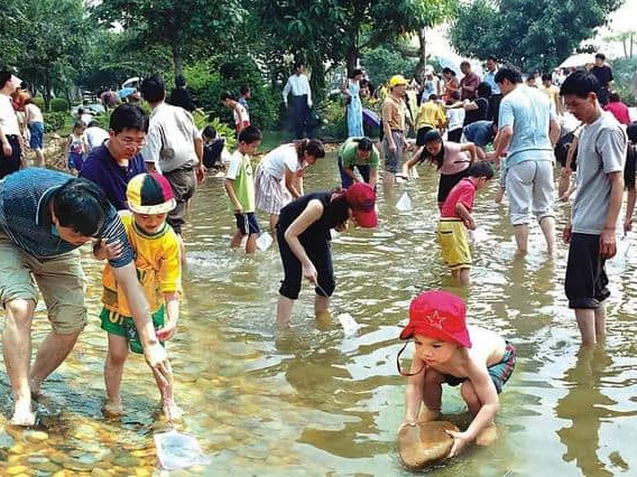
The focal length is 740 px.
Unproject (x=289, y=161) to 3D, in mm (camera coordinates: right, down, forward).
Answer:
(-300, -807, 7800)

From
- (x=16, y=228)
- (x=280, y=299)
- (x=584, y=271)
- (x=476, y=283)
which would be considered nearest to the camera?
(x=16, y=228)

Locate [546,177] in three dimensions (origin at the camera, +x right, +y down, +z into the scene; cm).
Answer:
(232, -62, 757)

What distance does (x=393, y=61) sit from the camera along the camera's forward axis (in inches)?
1594

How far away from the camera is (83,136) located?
12.4m

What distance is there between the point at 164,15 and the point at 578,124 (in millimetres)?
12592

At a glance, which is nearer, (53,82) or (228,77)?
(228,77)

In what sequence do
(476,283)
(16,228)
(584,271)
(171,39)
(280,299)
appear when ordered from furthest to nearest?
1. (171,39)
2. (476,283)
3. (280,299)
4. (584,271)
5. (16,228)

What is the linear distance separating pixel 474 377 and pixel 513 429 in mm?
548

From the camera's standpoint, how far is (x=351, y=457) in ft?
12.4

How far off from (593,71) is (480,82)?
326cm

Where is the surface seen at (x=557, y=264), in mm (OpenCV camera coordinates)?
(2390, 263, 7421)

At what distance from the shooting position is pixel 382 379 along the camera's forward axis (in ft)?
15.8

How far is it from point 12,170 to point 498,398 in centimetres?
771

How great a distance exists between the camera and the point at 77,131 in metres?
13.5

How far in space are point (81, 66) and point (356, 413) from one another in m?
41.2

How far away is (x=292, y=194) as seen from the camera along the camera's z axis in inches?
312

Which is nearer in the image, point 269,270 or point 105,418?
point 105,418

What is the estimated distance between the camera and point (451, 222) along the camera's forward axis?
6930mm

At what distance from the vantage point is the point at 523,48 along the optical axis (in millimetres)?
35968

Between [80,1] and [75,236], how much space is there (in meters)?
47.1

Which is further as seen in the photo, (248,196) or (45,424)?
(248,196)

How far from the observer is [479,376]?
3.72 metres
